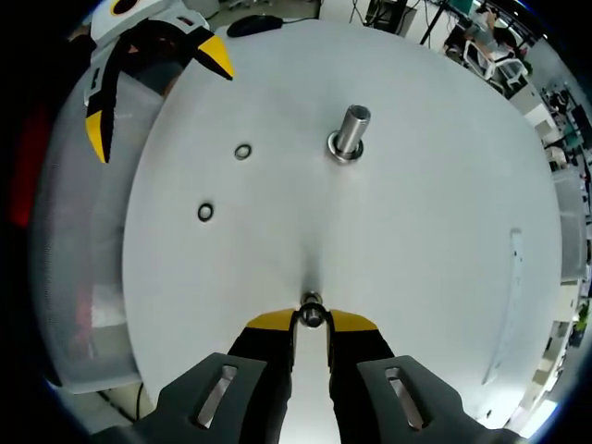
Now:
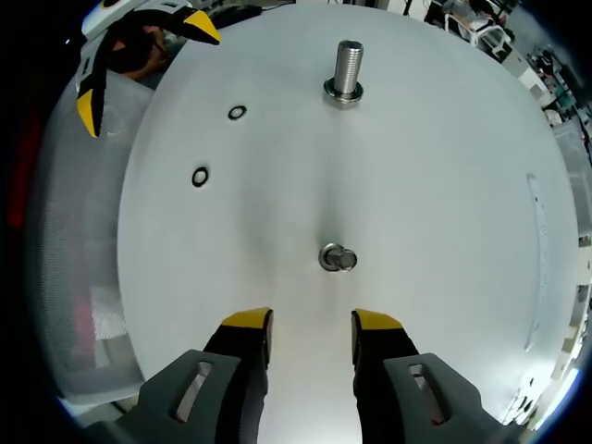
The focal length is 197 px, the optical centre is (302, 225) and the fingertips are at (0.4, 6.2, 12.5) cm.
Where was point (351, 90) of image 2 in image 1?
[351, 150]
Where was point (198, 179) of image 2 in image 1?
[204, 214]
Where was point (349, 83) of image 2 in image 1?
[350, 145]
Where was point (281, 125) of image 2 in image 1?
[283, 175]
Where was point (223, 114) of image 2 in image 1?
[229, 151]
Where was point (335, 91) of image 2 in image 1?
[336, 149]
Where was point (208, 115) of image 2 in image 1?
[215, 147]
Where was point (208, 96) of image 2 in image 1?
[216, 129]
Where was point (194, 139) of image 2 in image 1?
[200, 170]
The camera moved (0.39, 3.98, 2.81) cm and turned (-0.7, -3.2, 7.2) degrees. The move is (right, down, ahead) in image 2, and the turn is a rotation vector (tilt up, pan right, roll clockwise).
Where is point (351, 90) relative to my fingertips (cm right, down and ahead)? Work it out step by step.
Same point in image 1: (351, 150)
Lens distortion: too large to triangulate
Depth ≈ 13.9 cm
Right of the camera ≈ 4.3 cm
Down from the camera ≈ -11.8 cm
From the fingertips = (right, down, depth) − fingertips = (4.3, -11.8, 13.9) − (0.4, 6.2, 12.5) = (3.9, -18.0, 1.4) cm
Between the fingers? no
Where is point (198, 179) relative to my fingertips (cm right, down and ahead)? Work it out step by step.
Same point in image 1: (204, 214)
Lens distortion: too large to triangulate
Depth ≈ 15.4 cm
Right of the camera ≈ -9.1 cm
Down from the camera ≈ -4.1 cm
From the fingertips = (right, down, depth) − fingertips = (-9.1, -4.1, 15.4) − (0.4, 6.2, 12.5) = (-9.5, -10.3, 2.9) cm
Between the fingers? no
